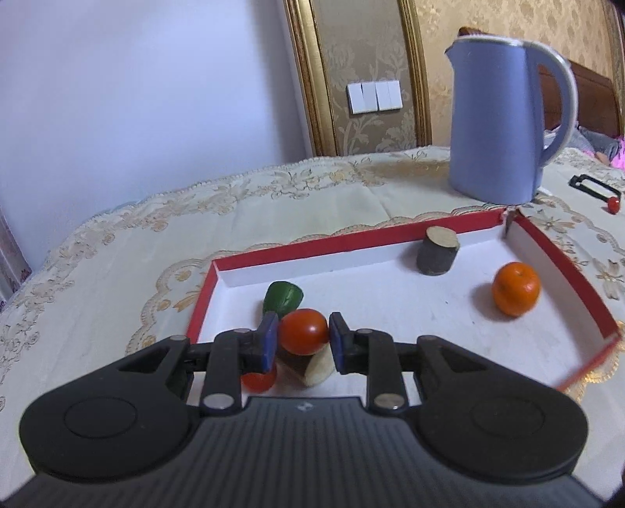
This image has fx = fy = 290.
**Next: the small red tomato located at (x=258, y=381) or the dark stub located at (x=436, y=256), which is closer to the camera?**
small red tomato

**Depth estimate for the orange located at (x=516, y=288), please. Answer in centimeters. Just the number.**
18.0

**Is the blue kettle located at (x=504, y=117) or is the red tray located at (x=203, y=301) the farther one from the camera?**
blue kettle

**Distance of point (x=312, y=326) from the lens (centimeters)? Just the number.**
13.6

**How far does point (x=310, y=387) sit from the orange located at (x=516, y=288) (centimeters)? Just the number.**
17.1

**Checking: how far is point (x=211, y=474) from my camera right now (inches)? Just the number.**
1.5

